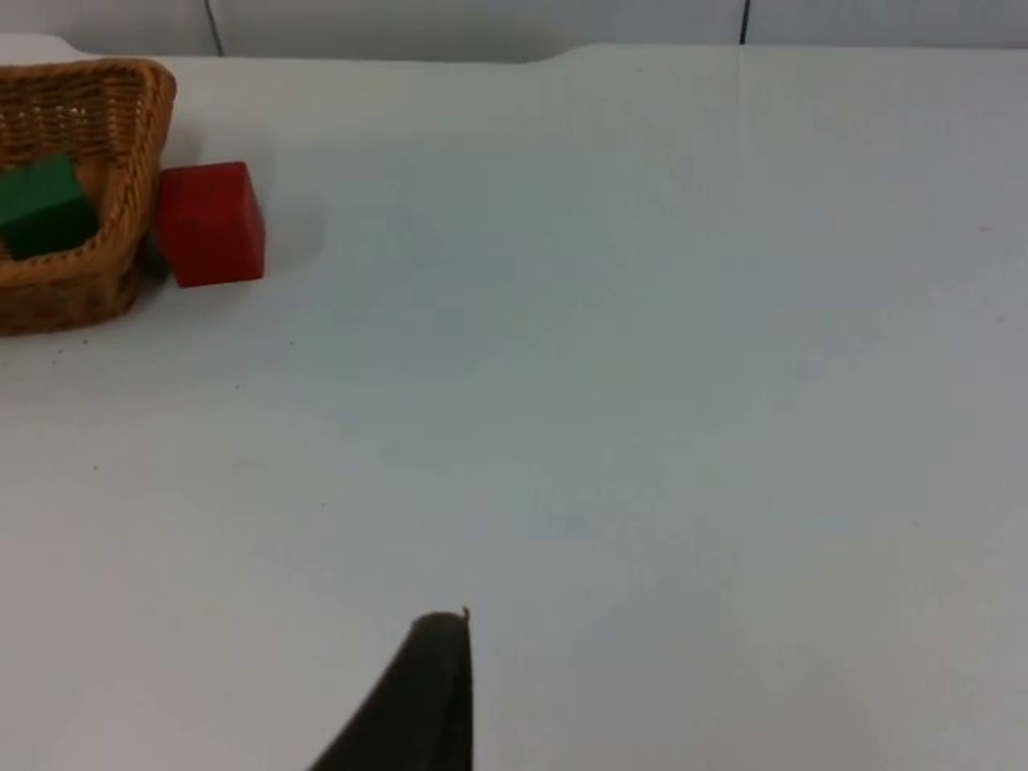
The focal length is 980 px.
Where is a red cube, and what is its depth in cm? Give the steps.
Location: (211, 222)
Edge pixels: (203, 166), (215, 284)
Size in the image = sqrt((215 - 203)^2 + (284 - 166)^2) = 119 px
Physical size ≈ 6.7 cm
Depth = focal length * physical size / size in the image = 980 * 6.7 / 119 = 55.2 cm
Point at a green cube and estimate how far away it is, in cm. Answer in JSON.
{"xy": [44, 203], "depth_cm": 52.5}
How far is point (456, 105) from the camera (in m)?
0.68
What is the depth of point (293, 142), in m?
0.66
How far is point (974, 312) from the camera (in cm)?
53.7
